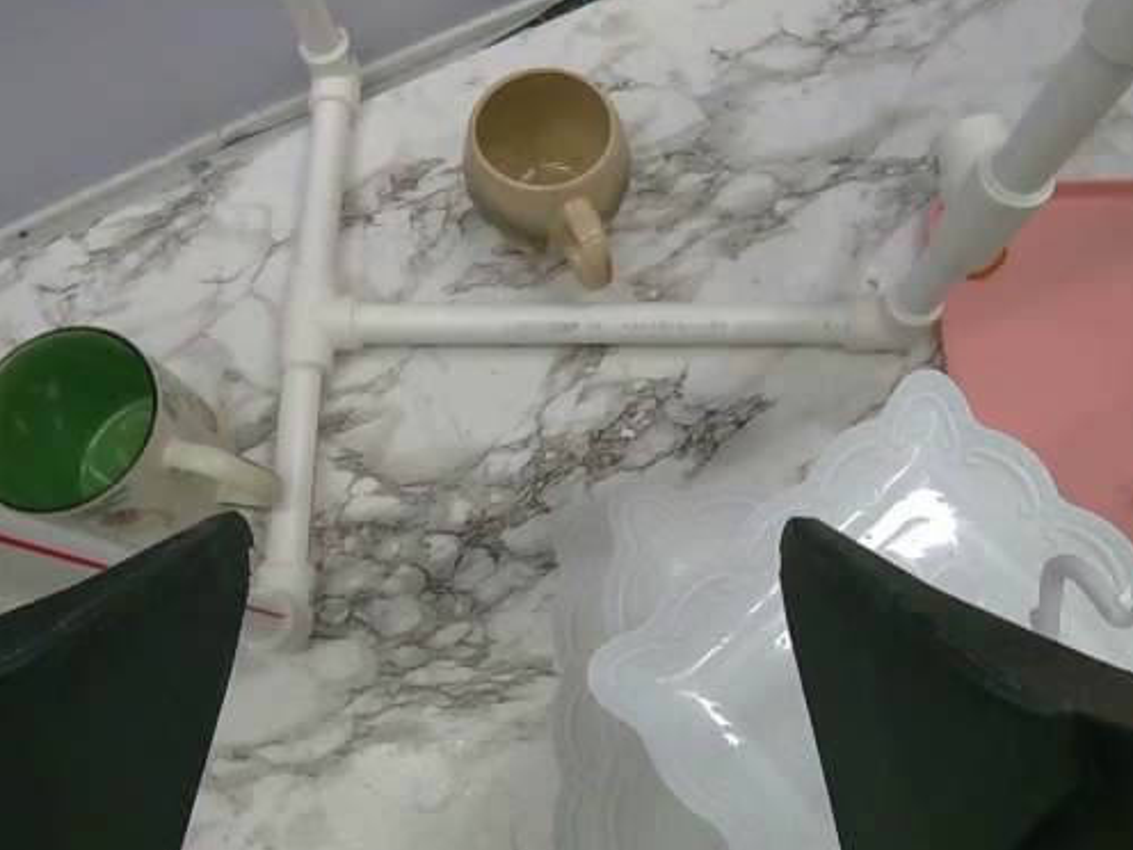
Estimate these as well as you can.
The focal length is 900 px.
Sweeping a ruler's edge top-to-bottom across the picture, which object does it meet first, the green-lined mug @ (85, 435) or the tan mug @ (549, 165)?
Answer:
The tan mug
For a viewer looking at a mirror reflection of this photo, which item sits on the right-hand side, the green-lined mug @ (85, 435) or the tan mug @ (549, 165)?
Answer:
The green-lined mug
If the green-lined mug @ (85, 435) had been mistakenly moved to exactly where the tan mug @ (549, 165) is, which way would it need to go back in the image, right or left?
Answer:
Left
